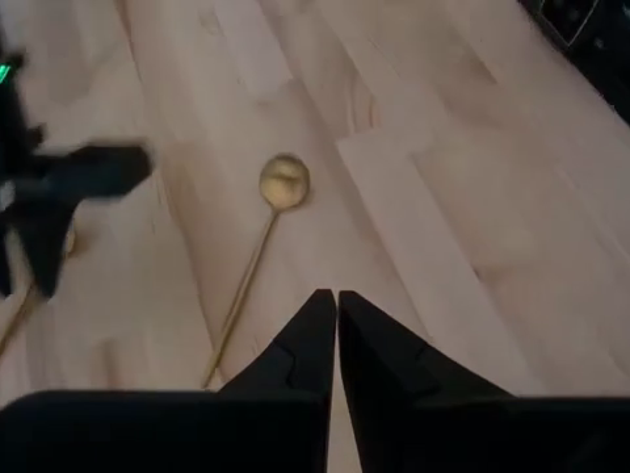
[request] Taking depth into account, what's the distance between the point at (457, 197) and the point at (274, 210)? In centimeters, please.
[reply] 13.5
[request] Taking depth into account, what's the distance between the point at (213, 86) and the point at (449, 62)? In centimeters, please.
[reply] 20.7
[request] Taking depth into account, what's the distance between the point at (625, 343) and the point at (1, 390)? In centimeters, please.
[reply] 42.5
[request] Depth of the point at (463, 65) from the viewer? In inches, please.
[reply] 14.0
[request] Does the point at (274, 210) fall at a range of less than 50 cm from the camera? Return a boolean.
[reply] True
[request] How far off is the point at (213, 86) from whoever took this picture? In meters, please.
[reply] 0.384
